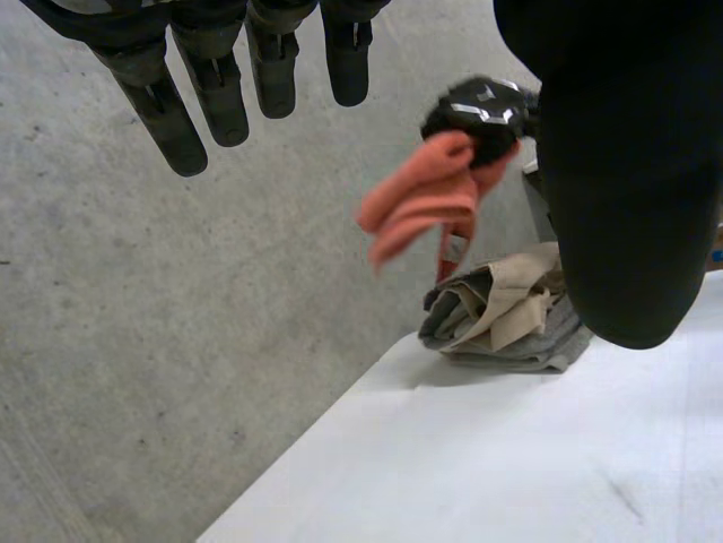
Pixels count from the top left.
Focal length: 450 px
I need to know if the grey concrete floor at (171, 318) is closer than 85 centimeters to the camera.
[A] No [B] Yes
[B]

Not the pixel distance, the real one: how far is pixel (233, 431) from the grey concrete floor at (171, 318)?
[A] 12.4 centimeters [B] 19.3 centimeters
[B]

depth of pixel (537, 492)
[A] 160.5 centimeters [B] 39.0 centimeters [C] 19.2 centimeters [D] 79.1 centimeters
[B]

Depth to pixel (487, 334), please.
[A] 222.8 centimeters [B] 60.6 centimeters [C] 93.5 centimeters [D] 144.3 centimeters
[B]

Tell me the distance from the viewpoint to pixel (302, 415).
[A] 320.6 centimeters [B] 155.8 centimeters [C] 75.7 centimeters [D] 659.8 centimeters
[C]

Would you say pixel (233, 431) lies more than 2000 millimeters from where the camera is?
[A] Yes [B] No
[B]

